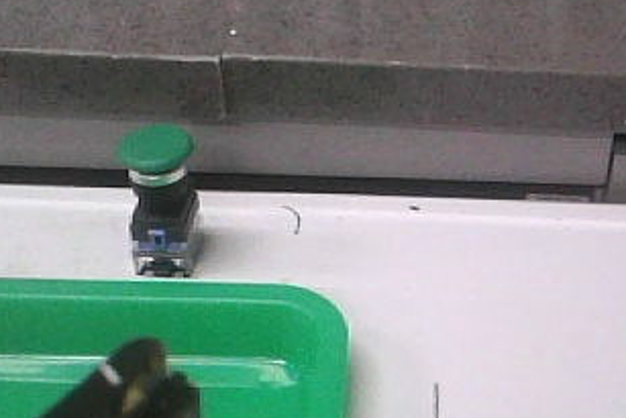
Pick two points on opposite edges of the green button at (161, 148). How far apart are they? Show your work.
Real size ~ 3.6 cm
Edges: (120, 158), (191, 141)
Size in pixels = sqrt((191 - 120)**2 + (158 - 141)**2) = 73 px
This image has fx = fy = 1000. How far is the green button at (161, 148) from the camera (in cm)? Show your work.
Depth = focal length * real size / size in pixels = 1000 * 3.6 / 73 = 49.3 cm
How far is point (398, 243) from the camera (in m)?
0.57
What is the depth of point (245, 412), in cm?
46.1
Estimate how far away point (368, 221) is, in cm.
58.4
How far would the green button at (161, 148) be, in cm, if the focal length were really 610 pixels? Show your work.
Depth = focal length * real size / size in pixels = 610 * 3.6 / 73 = 30.1 cm
